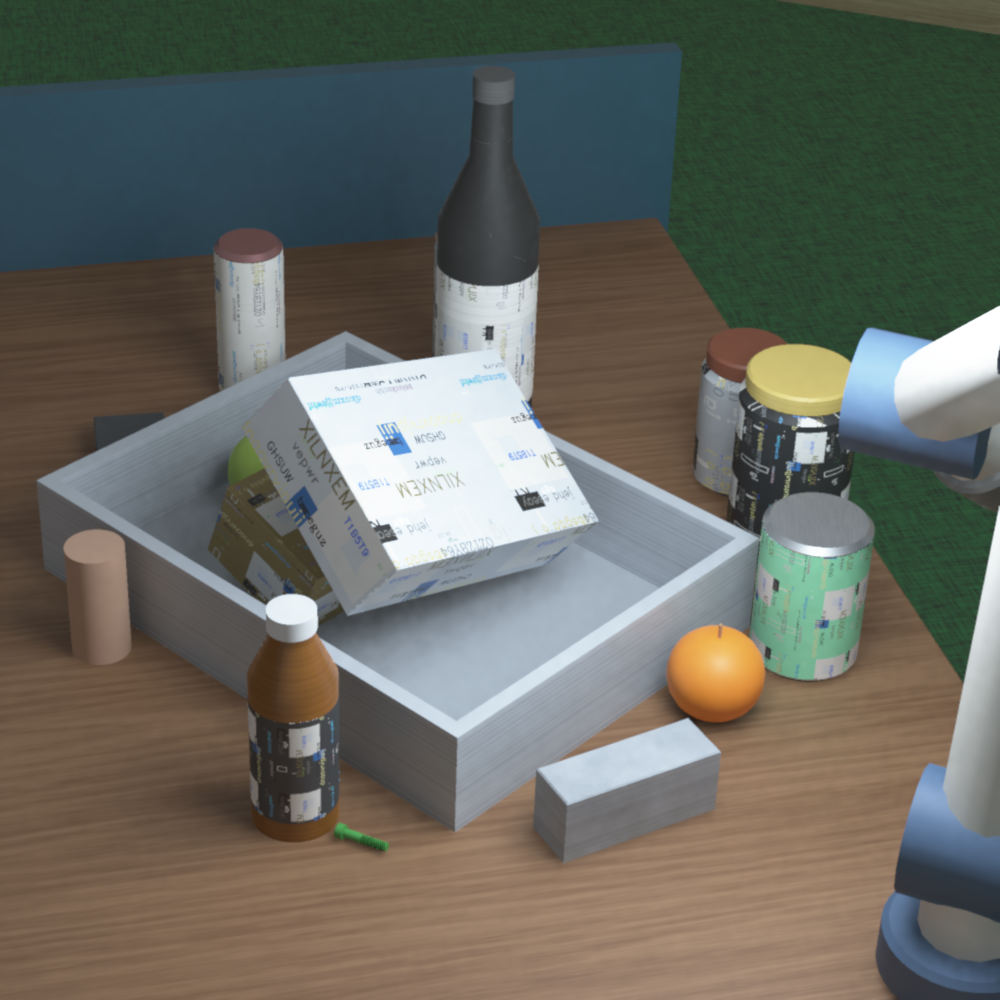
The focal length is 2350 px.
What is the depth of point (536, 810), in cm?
144.7
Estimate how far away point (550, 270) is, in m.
2.08
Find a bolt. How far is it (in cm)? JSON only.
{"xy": [359, 837], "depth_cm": 143.6}
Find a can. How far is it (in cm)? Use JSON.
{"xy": [811, 585], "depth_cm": 154.3}
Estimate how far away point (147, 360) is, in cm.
192.1
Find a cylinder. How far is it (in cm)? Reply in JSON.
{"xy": [97, 596], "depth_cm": 155.1}
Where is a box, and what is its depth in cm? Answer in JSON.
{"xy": [417, 476], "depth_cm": 152.6}
